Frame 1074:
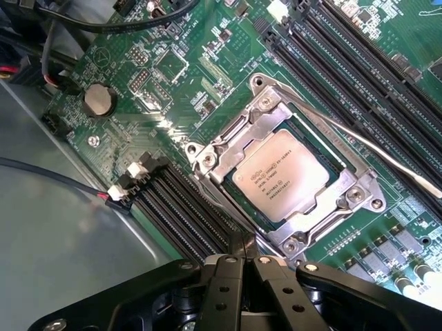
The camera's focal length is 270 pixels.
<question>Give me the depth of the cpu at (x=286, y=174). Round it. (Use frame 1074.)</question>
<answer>Looks like 15 centimeters.</answer>
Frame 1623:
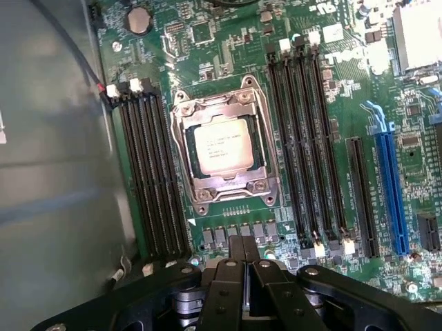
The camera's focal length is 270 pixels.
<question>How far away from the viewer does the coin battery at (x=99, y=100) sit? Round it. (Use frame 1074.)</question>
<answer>The coin battery at (x=99, y=100) sits about 17 centimeters away.</answer>
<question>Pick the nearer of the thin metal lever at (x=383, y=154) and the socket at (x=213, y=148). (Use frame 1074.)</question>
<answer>The thin metal lever, by the look of it.</answer>
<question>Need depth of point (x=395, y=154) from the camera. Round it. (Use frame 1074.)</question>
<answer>I'd say 14 centimeters.</answer>
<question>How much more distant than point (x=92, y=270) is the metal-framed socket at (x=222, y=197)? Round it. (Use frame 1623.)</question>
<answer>The metal-framed socket at (x=222, y=197) is 3 centimeters farther back.</answer>
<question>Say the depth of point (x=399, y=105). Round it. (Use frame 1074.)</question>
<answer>Close to 14 centimeters.</answer>
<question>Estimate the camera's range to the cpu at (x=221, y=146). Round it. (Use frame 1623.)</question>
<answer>21 centimeters or so.</answer>
